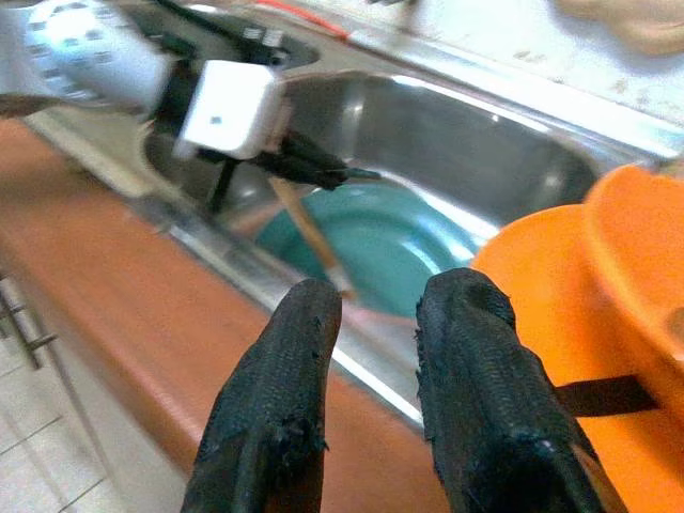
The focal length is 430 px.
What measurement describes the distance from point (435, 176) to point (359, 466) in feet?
1.460

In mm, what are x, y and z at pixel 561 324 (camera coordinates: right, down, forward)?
(118, 38, 230)

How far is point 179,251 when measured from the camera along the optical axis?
0.261 m

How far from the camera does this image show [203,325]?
0.219m

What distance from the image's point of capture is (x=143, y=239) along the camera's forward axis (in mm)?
266

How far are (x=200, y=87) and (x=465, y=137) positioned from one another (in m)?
0.373

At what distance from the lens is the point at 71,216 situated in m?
0.274

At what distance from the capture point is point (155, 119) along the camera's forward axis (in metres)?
0.259

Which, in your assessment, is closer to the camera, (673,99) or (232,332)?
(232,332)

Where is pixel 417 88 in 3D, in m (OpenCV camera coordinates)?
(0.096, -0.209, 0.544)

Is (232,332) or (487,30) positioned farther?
(487,30)

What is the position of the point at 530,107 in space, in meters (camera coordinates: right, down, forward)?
(0.225, -0.173, 0.510)

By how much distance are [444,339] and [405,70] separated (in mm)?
562

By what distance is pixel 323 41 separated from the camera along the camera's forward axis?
2.073ft

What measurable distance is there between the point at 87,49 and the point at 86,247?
110 mm

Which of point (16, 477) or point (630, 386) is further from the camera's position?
point (16, 477)

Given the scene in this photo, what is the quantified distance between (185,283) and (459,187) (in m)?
0.396

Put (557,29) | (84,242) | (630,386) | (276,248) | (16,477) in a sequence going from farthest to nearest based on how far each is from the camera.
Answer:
(16,477), (557,29), (276,248), (84,242), (630,386)

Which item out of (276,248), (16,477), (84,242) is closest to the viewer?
(84,242)

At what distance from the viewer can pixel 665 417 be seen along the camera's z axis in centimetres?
19.3

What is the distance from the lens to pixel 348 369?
197 millimetres

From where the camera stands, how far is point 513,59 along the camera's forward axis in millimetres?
543

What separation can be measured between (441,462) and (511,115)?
0.488 metres
